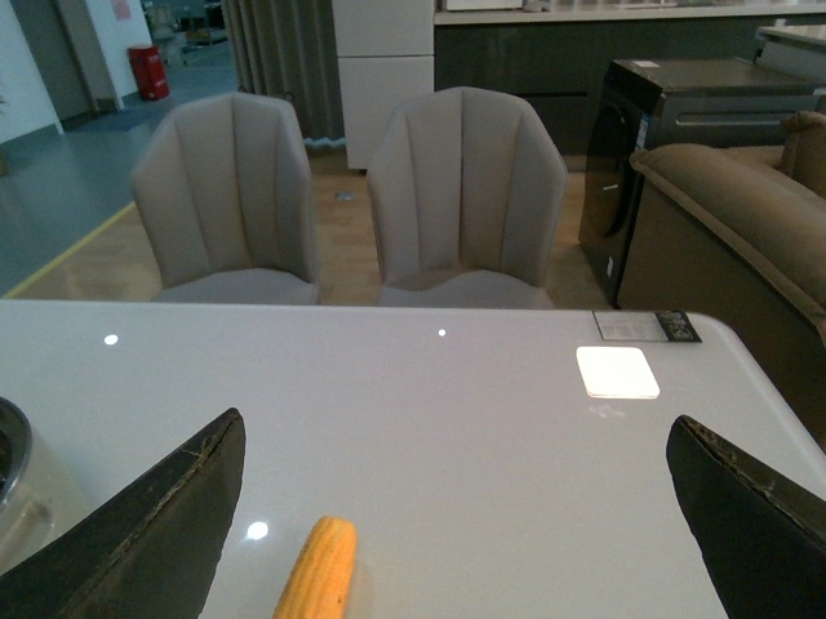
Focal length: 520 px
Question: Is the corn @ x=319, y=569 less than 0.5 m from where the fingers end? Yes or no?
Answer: Yes.

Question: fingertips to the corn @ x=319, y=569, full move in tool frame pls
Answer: 0.078 m to the left / 0.284 m down / 0.158 m forward.

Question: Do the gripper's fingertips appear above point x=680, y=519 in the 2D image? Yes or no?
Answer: Yes.

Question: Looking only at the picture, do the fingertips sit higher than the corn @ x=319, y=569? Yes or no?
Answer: Yes.

